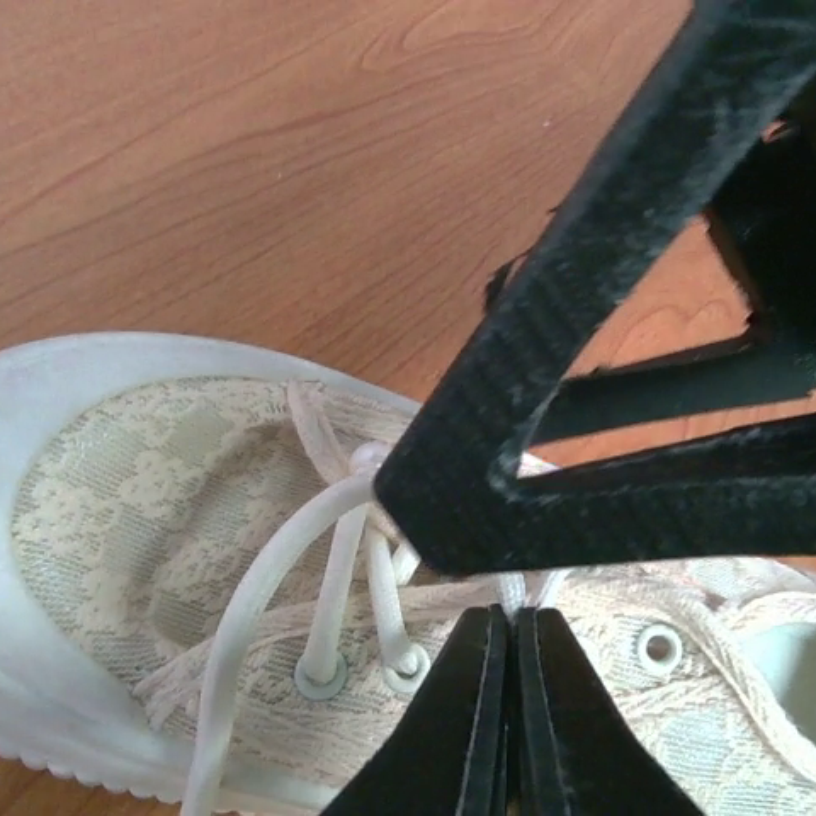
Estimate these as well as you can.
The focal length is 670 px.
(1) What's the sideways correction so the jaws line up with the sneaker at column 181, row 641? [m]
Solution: 0.061 m left
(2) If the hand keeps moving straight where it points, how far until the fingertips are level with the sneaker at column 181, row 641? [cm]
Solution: 2.0 cm
